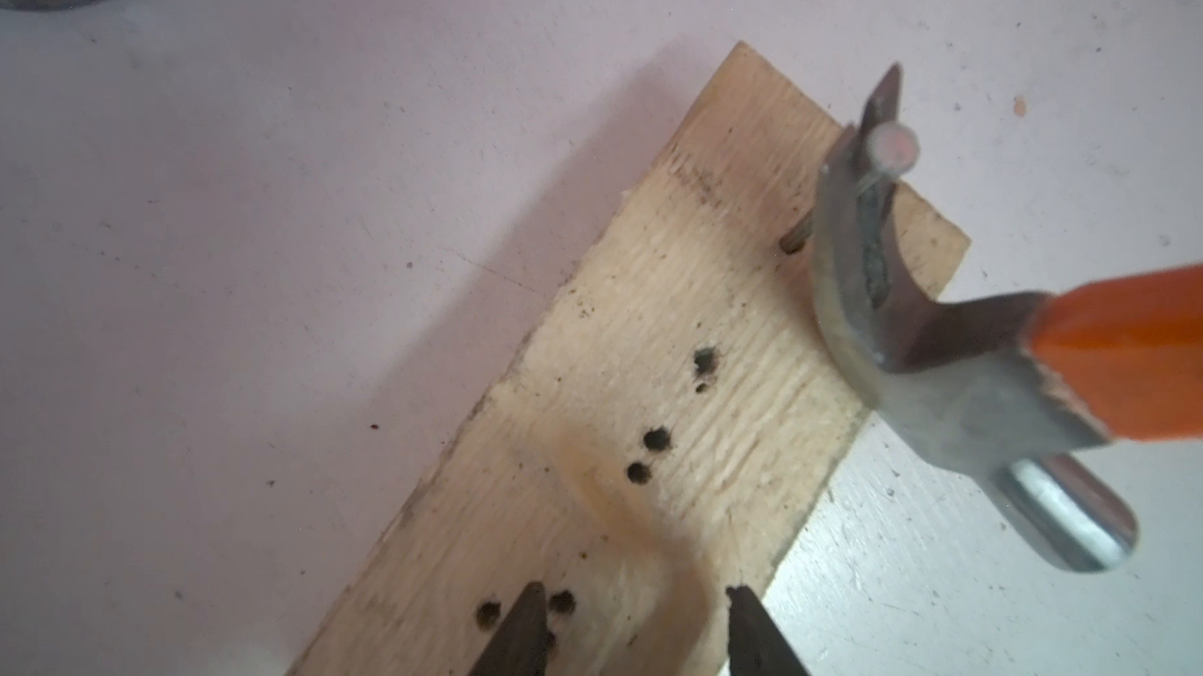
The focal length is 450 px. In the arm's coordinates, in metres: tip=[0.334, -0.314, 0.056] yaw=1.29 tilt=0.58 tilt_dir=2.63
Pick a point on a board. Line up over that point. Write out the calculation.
Board: pixel (617, 416)
Going straight down, the gripper lands at: (634, 609)
Error right in the image: about -0.004 m
Error up in the image: about 0.038 m
Image right, in the arm's axes = (cos(yaw), sin(yaw)) = (cos(1.29), sin(1.29)) = (0.277, 0.961)
Image up, in the arm's axes = (-sin(yaw), cos(yaw)) = (-0.961, 0.277)
Move = error right * image right + error up * image up = -0.004 * (0.277, 0.961) + 0.038 * (-0.961, 0.277) = (-0.038, 0.007) m
New position = tip + move = (0.334, -0.314) + (-0.038, 0.007) = (0.296, -0.307) m
Length of the move = sqrt((-0.038)^2 + 0.007^2) = 0.039 m
Lined up before moving (within 0.02 m)? 0.039 >= 0.02, so no
